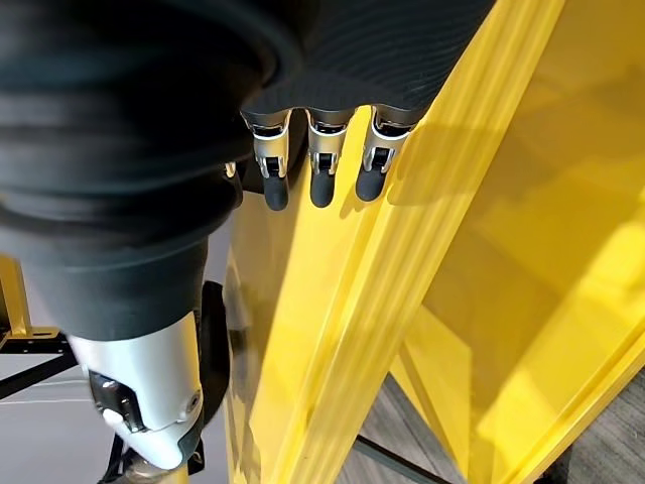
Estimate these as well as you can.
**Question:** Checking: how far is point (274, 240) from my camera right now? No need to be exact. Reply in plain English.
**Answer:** Depth: 31 centimeters.

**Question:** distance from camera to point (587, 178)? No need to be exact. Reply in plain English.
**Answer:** Point (587, 178) sits about 36 centimeters away.

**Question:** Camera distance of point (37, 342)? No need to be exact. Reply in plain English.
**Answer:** Point (37, 342) sits about 58 centimeters away.

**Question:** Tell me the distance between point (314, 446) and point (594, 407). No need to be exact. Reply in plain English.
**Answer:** The distance is about 35 centimeters.

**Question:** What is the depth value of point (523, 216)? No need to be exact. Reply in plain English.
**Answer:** Roughly 43 centimeters.

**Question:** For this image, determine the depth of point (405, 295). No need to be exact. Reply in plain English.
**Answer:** Depth: 18 centimeters.

